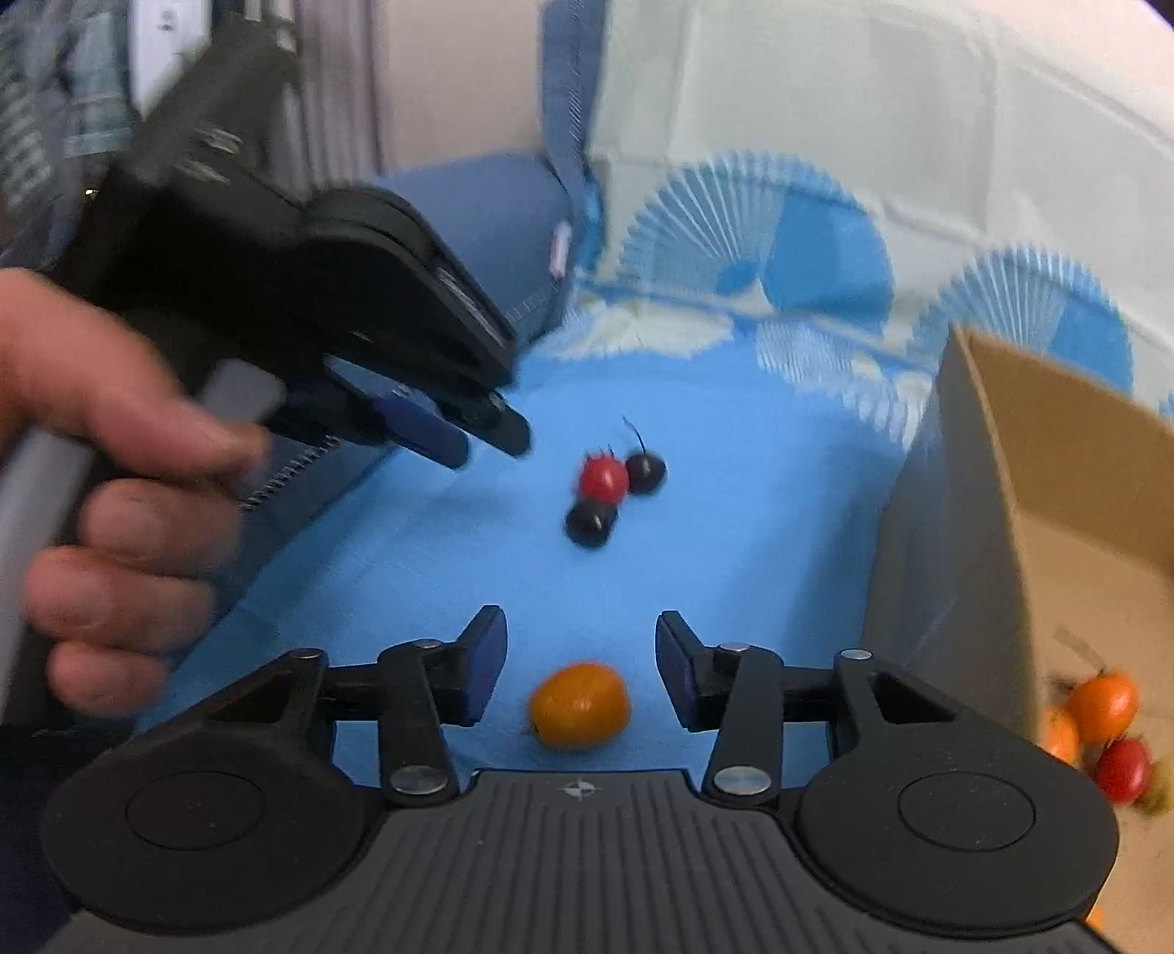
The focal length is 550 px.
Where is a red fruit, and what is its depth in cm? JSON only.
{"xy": [605, 475], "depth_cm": 31.7}
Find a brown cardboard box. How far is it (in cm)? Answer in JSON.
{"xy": [1029, 518], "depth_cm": 27.6}
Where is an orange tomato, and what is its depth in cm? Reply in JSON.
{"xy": [580, 707], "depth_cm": 19.8}
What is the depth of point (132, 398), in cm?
8.2
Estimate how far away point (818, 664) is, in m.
0.239
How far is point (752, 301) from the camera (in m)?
0.501
